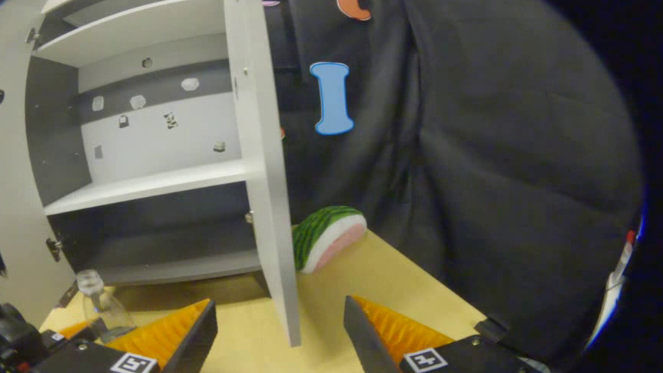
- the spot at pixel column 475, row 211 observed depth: 83.8 centimeters
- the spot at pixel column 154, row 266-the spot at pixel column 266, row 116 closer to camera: the spot at pixel column 266, row 116
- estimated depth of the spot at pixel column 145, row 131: 51.7 centimeters
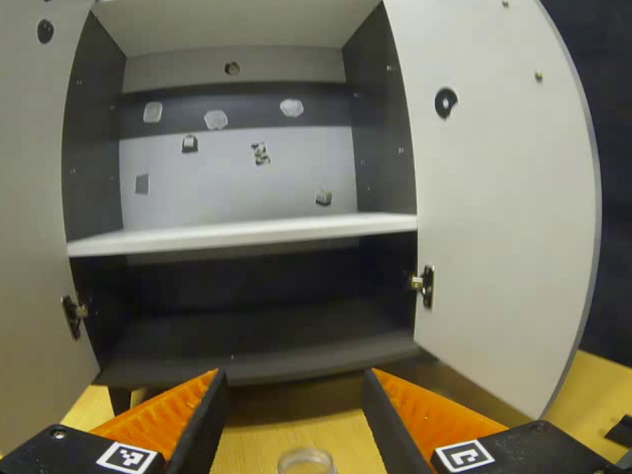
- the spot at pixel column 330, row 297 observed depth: 64.0 centimeters
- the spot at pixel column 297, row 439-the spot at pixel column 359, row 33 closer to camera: the spot at pixel column 297, row 439
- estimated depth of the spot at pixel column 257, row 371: 37.9 centimeters
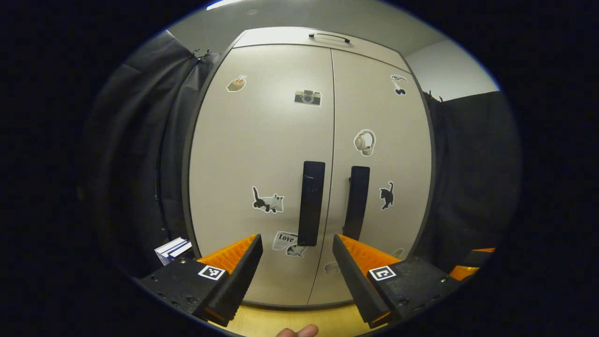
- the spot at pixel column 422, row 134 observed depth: 22.7 centimeters
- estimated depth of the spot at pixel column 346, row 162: 21.6 centimeters
